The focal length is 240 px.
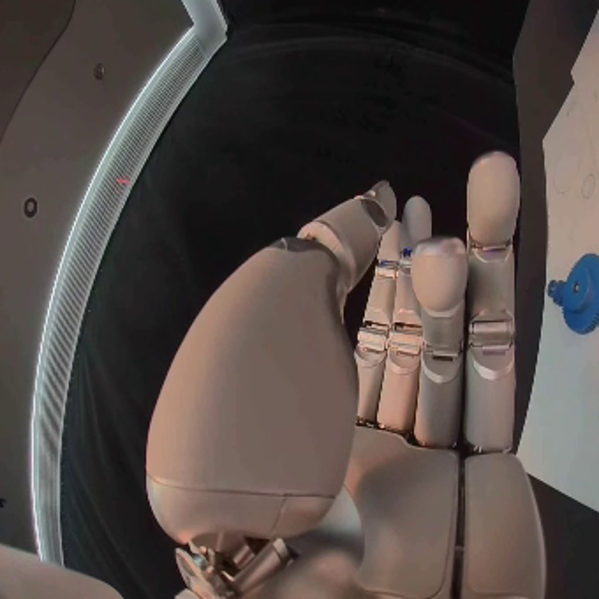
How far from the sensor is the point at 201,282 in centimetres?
81.3

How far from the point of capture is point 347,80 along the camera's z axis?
0.799 m

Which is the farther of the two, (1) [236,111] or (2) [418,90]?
(1) [236,111]

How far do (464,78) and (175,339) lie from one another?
1345mm

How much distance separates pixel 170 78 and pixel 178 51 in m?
0.164

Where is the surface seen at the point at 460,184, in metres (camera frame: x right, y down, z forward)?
(0.469, -0.274, 0.572)

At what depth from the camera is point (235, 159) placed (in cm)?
89.9

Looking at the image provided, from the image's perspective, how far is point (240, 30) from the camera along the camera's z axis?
123.7 cm

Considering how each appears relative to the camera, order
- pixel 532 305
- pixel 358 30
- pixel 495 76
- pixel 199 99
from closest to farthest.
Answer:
1. pixel 532 305
2. pixel 495 76
3. pixel 358 30
4. pixel 199 99

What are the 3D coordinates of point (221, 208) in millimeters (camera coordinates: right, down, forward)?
(-298, -268, 860)

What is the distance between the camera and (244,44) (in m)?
1.156

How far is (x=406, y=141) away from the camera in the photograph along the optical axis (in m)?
0.660

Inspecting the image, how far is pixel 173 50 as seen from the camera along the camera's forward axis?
3.651 feet

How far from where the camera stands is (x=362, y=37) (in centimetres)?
83.7

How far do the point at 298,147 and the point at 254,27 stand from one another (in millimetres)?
1106

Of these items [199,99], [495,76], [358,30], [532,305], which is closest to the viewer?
[532,305]

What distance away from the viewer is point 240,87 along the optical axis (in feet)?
3.372

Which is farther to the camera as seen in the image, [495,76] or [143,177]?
[143,177]

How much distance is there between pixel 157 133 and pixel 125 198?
0.364 meters

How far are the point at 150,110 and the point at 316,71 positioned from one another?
102.1cm

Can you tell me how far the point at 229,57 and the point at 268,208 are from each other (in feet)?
3.541

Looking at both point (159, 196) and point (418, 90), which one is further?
point (159, 196)

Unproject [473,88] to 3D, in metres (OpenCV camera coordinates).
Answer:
(0.634, -0.641, 0.611)
